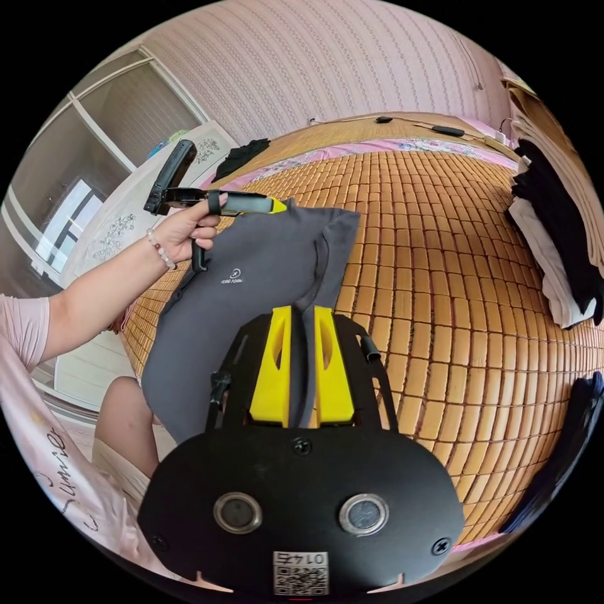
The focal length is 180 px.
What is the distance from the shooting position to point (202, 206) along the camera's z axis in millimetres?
186

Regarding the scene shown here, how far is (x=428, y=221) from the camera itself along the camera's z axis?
22.3 centimetres

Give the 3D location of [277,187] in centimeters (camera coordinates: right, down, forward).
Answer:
(-8.4, -38.8, 48.2)

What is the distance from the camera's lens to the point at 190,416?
9.07 inches

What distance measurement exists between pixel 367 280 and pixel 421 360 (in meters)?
0.12

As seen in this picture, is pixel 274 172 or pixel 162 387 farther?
pixel 274 172

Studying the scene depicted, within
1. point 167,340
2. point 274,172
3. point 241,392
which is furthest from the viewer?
point 274,172

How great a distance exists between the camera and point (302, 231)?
1.049ft

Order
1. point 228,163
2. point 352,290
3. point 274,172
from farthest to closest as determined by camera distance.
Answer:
point 228,163, point 274,172, point 352,290

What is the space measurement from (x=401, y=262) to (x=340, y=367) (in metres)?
0.20

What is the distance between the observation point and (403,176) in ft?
0.96

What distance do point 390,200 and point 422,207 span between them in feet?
0.21

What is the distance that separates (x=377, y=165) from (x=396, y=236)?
291 mm

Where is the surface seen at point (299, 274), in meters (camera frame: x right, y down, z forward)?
(-0.006, -0.054, 0.271)

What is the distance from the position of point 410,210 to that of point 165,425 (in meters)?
0.62

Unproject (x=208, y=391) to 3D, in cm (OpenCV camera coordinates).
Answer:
(-15.0, 13.0, 23.9)

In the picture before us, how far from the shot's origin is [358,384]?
68 mm

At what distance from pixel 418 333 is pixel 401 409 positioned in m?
0.08

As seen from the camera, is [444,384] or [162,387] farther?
[162,387]

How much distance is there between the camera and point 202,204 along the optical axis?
7.33 inches

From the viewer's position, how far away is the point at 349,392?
65 mm

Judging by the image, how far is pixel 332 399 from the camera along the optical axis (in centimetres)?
6.4

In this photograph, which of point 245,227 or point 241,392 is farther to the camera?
point 245,227
